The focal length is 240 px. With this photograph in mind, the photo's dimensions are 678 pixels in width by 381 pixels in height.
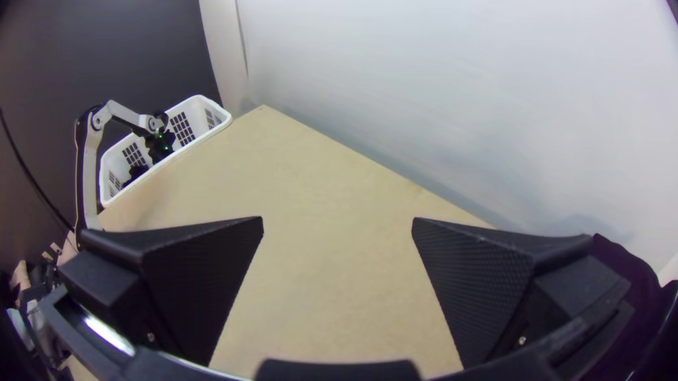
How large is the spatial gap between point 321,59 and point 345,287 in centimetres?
63.1

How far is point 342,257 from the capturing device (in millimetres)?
413

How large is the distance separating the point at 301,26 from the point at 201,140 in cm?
48.1

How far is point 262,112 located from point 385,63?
44.8 centimetres

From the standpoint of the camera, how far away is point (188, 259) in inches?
2.14

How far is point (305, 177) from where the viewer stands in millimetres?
560

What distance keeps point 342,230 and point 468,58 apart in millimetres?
434

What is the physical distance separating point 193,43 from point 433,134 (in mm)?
1522

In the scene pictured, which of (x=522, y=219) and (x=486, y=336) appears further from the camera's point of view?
(x=522, y=219)

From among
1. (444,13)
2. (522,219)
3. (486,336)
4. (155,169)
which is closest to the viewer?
(486,336)

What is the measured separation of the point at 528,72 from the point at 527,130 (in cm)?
12.6

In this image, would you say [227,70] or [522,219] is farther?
[227,70]

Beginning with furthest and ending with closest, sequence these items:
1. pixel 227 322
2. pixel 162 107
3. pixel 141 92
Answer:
pixel 162 107 → pixel 141 92 → pixel 227 322

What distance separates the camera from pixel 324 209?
0.493 metres

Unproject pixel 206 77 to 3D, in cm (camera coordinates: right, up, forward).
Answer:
(-92.3, 58.7, 142.9)

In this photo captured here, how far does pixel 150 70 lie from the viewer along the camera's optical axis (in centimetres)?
108.3

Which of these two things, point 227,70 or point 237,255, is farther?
point 227,70

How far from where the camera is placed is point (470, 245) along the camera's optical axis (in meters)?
0.063

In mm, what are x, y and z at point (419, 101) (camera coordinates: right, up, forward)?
(195, 149, 561)

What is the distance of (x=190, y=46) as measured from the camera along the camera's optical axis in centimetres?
122.5

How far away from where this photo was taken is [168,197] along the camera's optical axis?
0.508 metres

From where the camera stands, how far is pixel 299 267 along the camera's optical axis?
0.397 metres

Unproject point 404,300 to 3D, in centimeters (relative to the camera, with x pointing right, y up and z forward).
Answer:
(10.7, -23.0, 34.6)
